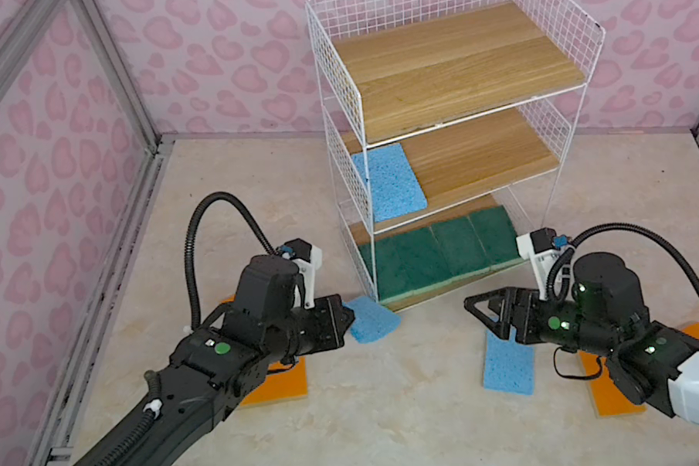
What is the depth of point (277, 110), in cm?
122.2
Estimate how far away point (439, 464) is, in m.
0.819
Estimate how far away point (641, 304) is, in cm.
63.9
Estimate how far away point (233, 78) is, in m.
1.160
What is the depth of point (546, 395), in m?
0.885
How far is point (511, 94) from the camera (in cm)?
70.1
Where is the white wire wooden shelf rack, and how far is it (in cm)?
(442, 93), 70.0 cm
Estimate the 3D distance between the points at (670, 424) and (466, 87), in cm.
58.9
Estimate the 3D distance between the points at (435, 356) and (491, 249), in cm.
21.4
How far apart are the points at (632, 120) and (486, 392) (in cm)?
69.5
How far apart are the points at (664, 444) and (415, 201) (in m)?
0.508
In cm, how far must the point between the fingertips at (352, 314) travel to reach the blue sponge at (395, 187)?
19.2
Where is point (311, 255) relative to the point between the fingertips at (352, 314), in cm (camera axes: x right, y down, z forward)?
-5.0, -9.1, -5.2
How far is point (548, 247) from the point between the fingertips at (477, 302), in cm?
13.4
